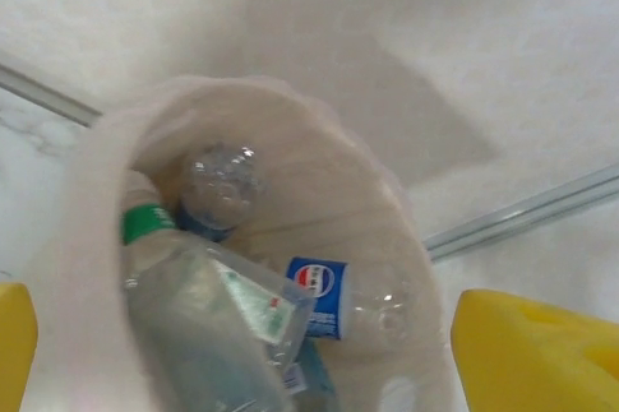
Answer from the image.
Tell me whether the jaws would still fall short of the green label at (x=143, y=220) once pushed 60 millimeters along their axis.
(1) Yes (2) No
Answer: 1
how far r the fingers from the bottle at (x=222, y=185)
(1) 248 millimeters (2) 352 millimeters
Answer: 1
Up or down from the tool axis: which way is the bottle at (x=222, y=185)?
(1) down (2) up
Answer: 1
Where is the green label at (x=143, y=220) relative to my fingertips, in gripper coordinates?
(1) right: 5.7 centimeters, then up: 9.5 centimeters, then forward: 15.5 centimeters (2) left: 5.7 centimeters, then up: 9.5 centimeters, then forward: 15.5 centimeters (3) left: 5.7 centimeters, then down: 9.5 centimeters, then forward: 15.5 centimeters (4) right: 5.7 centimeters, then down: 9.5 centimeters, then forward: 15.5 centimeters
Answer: 3
